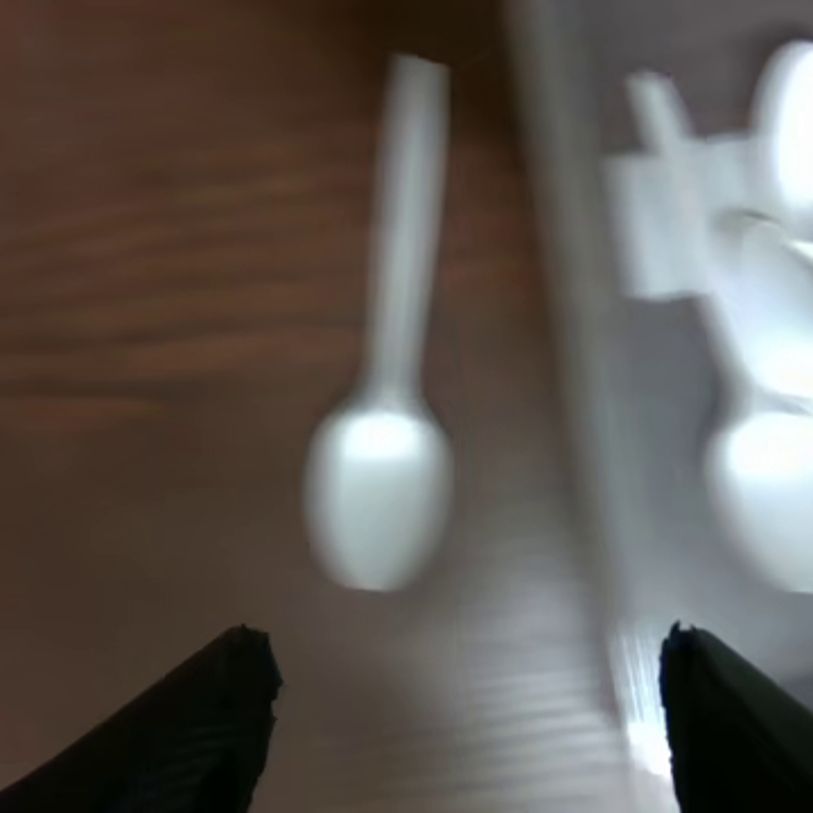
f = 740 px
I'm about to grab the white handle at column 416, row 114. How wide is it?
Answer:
0.8 inches
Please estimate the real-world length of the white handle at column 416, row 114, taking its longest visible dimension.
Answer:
4.1 inches
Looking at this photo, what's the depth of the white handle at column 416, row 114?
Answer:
8.9 inches
